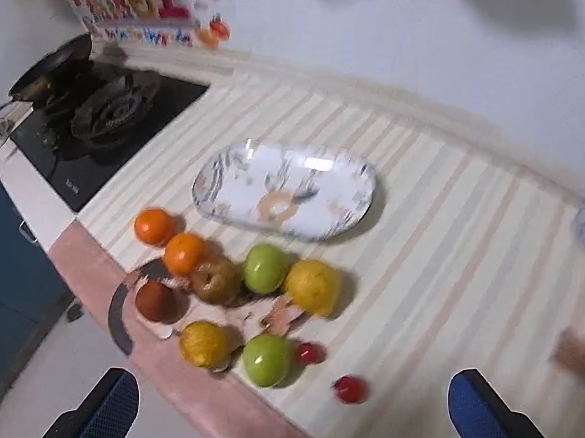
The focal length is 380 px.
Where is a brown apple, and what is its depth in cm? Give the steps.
Pixel: (214, 280)
Opposite edges: (199, 263), (234, 298)
Span in pixels = √((234 - 199)² + (298 - 263)²) = 49 px
True span ≈ 6.1 cm
Depth = focal length · true span / span in pixels = 380 · 6.1 / 49 = 47.3 cm
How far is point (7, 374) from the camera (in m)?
1.360
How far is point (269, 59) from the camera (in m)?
0.696
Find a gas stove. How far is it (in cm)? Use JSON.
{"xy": [109, 112], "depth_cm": 78.8}
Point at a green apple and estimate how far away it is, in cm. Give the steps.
Pixel: (265, 357)
Opposite edges: (259, 334), (275, 383)
Span in pixels = √((275 - 259)² + (383 - 334)²) = 52 px
True span ≈ 5.8 cm
Depth = focal length · true span / span in pixels = 380 · 5.8 / 52 = 42.4 cm
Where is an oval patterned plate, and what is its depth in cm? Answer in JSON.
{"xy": [302, 191], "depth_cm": 55.1}
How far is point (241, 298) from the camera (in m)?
0.492
